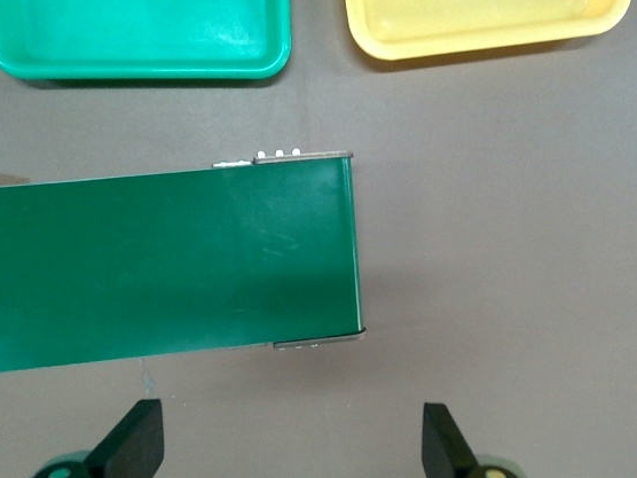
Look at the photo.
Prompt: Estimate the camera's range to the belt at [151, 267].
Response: About 36.0 cm.

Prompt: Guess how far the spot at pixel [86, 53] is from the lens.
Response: About 40.2 cm.

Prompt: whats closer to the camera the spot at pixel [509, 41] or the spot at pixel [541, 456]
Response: The spot at pixel [509, 41].

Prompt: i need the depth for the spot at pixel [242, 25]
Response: About 40.8 cm.

